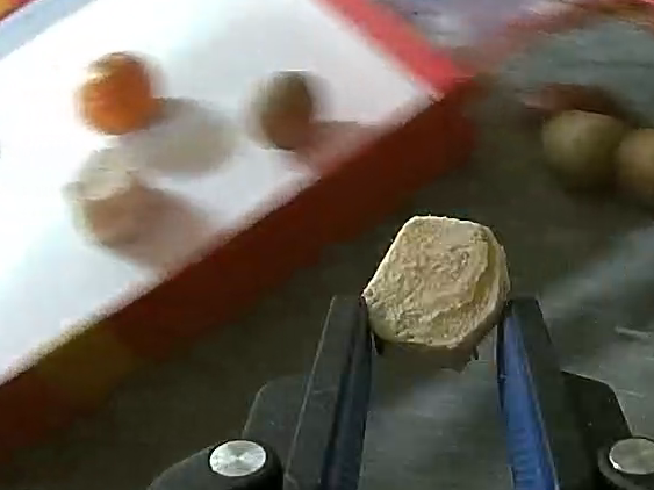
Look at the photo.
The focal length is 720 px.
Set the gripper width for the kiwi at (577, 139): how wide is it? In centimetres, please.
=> 2.2cm.
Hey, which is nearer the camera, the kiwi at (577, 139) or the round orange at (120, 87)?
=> The kiwi.
